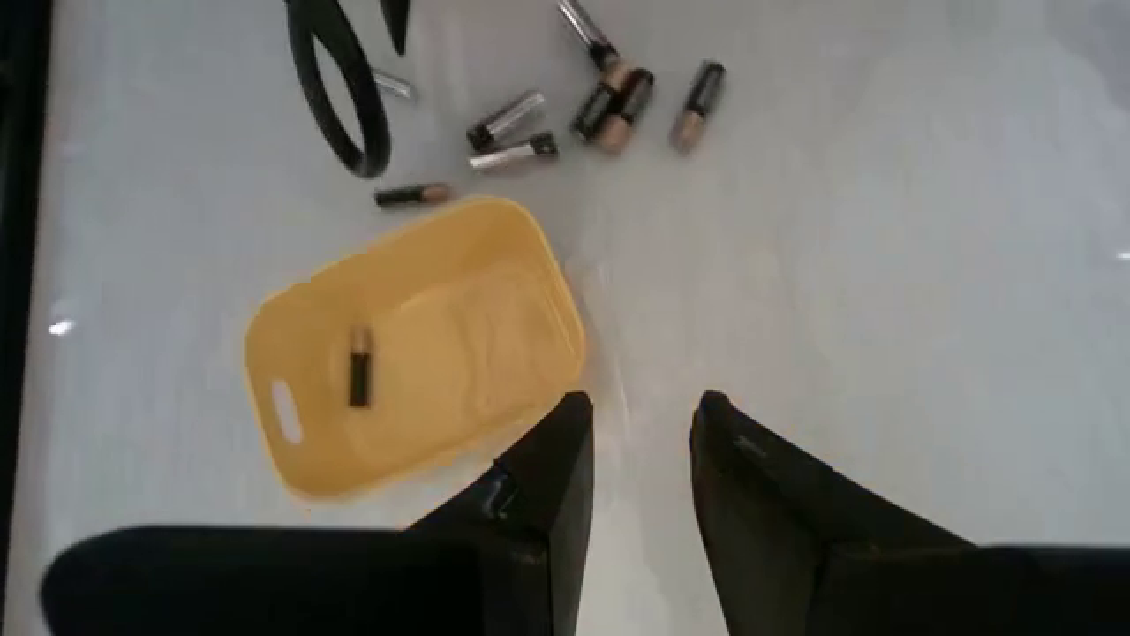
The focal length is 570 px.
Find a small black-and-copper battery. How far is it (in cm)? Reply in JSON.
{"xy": [587, 124], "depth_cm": 31.5}
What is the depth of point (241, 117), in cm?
37.0
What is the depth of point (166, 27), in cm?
39.6
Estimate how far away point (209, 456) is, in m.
0.327
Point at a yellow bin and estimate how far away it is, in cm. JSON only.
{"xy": [452, 288], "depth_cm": 31.8}
